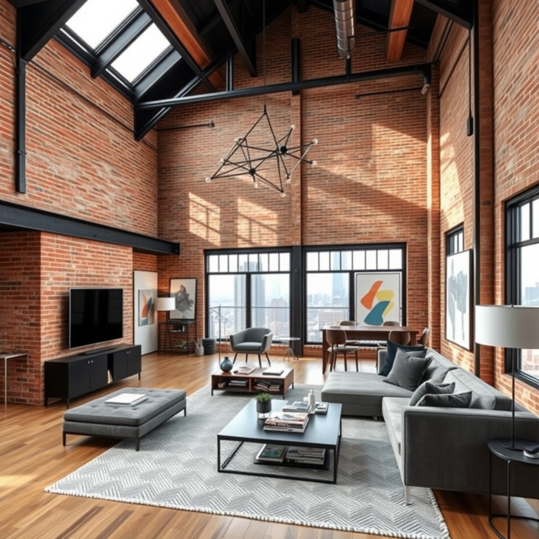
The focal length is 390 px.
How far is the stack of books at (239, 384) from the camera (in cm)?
575.4
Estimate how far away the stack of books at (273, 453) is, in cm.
350.0
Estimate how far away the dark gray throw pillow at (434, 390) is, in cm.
330.1
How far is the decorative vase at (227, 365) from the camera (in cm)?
572.9
